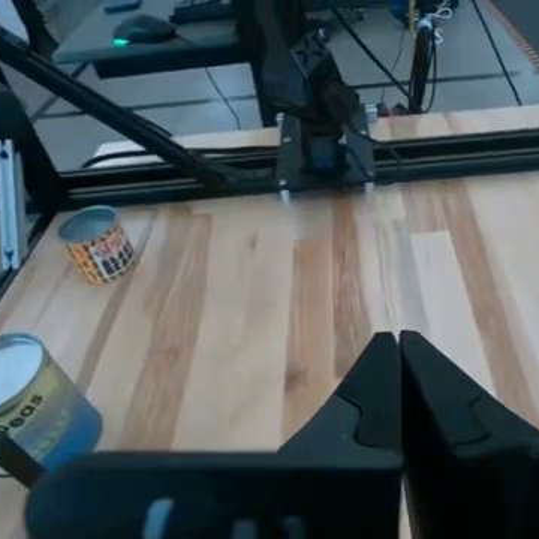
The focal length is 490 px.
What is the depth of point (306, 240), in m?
0.561
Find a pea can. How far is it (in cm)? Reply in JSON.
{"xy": [8, 397], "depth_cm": 31.5}
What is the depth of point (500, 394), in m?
0.397
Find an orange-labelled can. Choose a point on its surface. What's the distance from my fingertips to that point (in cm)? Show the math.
Where the fingertips would meet: at (389, 356), depth ≈ 10.9 cm
Orange-labelled can: at (98, 244), depth ≈ 50.7 cm
Forward = object depth - fingertip depth = 50.7 - 10.9 = 39.8 cm
Right of the fingertips ≈ -26.6 cm
Down from the fingertips ≈ -4.9 cm
Straight-line distance = √(forward² + right² + down²) = √(39.8² + (-26.6)² + (-4.9)²) = 48.1 cm
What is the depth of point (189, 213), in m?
0.618
